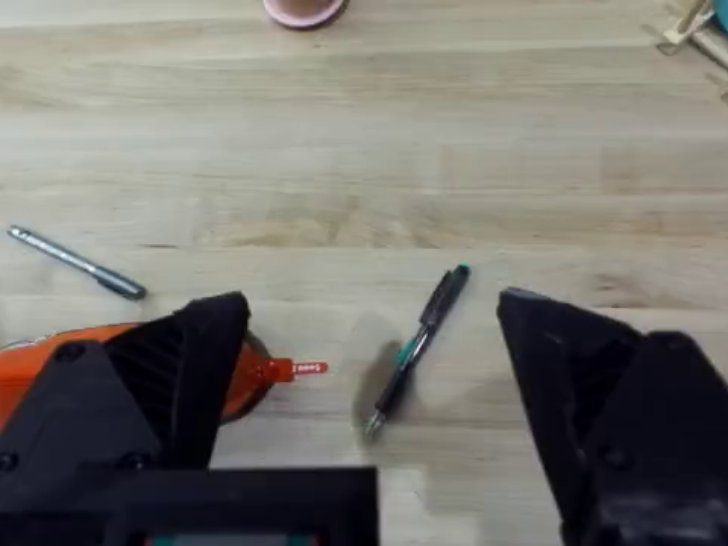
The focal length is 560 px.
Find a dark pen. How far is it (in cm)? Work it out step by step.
Position in the image: (451, 285)
Endpoints: (367, 435), (462, 264)
Size in the image = √((462 - 367)² + (435 - 264)²) = 196 px
Real size ≈ 14.6 cm
Depth = focal length × real size / size in the image = 560 × 14.6 / 196 = 41.7 cm
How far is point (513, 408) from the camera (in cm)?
40.1
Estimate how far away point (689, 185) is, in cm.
42.7
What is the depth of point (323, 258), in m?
0.45
